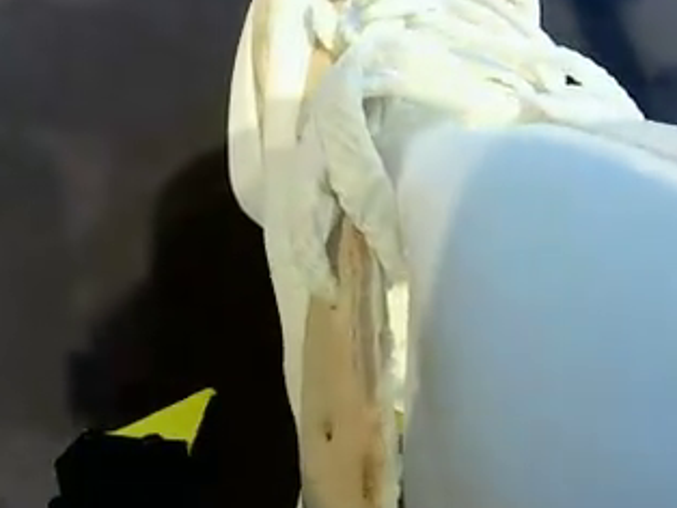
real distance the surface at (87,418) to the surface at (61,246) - 0.065 metres
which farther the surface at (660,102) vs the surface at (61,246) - the surface at (660,102)
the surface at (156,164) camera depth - 0.152 metres
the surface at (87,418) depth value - 0.141 metres
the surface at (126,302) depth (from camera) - 0.147 metres
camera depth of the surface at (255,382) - 0.153 metres
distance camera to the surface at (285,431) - 0.154 metres
